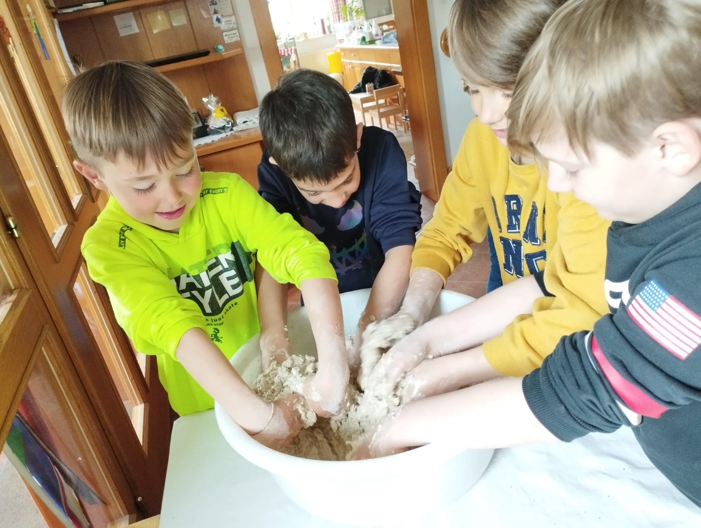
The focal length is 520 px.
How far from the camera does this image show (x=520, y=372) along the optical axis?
2.27ft

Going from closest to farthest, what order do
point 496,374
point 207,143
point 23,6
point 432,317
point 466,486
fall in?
point 466,486
point 496,374
point 432,317
point 23,6
point 207,143

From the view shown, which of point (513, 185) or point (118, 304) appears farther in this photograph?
point (513, 185)

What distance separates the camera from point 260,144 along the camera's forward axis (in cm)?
237

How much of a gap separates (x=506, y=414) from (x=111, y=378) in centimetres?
92

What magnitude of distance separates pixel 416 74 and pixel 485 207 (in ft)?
6.79

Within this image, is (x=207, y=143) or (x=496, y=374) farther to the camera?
(x=207, y=143)

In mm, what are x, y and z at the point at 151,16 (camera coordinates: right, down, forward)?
(-962, -1195, 2502)

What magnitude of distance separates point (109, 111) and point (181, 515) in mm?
583

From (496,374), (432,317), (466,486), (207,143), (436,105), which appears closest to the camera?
(466,486)

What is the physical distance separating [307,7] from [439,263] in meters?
7.49

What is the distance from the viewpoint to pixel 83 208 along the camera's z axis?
1338mm

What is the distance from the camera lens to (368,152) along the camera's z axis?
1130 mm

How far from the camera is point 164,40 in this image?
2553 mm

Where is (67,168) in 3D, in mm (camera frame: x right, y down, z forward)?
(-765, -257, 1396)

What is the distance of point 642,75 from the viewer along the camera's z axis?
17.0 inches

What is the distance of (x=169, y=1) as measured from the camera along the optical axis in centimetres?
248

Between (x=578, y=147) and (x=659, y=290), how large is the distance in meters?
0.15

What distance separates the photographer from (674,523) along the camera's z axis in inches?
20.9

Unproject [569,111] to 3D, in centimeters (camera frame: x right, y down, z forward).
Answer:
(20, -14, 48)

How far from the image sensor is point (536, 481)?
614mm

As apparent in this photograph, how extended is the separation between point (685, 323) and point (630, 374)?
7 cm

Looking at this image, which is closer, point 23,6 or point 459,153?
point 459,153
